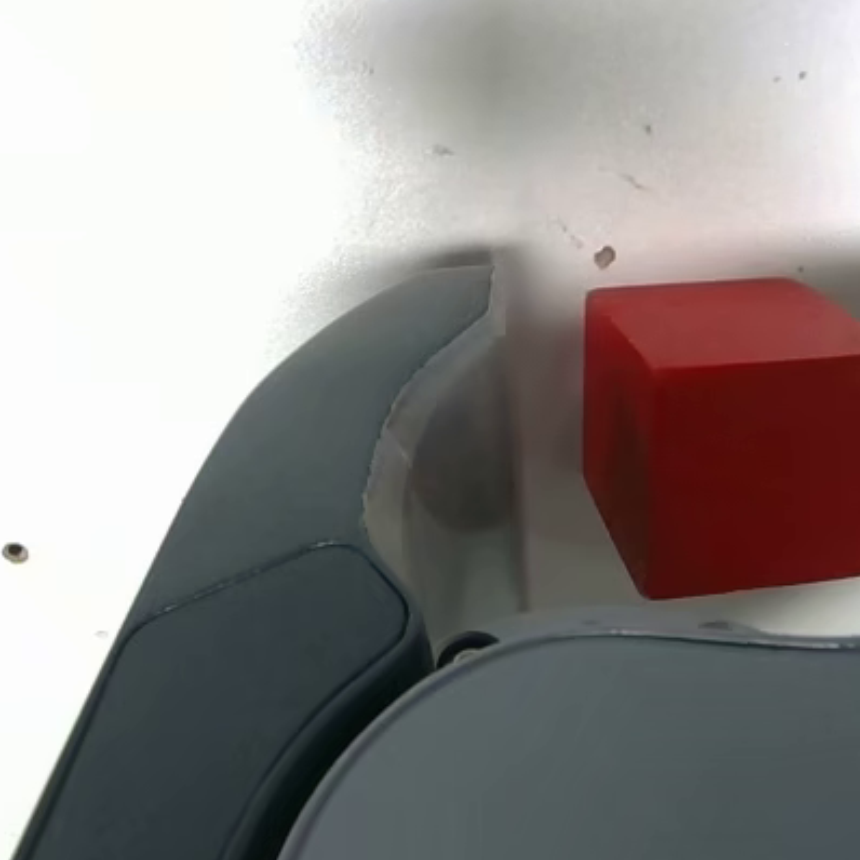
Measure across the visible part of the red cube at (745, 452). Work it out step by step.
Actual size ≈ 5.6 cm
Edges: (745, 279), (745, 590)
Size in the image = 590 - 279 = 311 px
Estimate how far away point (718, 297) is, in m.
0.15
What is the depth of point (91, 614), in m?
0.17
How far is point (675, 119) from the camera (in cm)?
14.9
